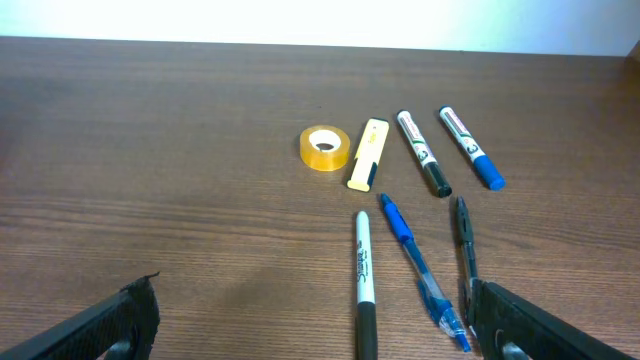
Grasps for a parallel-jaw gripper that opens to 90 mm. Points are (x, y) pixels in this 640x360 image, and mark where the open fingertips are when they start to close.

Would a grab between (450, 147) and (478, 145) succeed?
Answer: Yes

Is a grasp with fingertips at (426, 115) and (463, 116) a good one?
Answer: No

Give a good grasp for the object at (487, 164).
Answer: [[444, 154], [480, 137]]

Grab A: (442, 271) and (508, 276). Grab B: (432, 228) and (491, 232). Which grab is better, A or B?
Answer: B

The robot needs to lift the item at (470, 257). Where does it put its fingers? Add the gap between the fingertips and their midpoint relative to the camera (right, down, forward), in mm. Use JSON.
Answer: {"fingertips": [[444, 234], [483, 240]], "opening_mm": 33, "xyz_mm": [127, 51, 279]}

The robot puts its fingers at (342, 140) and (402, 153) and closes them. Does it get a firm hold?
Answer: No

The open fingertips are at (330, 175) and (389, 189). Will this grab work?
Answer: No

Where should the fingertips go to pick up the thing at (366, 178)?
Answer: [[350, 139], [392, 173]]

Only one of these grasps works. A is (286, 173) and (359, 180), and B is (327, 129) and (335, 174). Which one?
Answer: B

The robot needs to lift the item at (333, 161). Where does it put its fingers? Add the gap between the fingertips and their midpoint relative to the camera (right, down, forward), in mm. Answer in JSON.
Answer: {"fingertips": [[291, 148], [357, 152]], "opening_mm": 73, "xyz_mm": [8, -31, 356]}

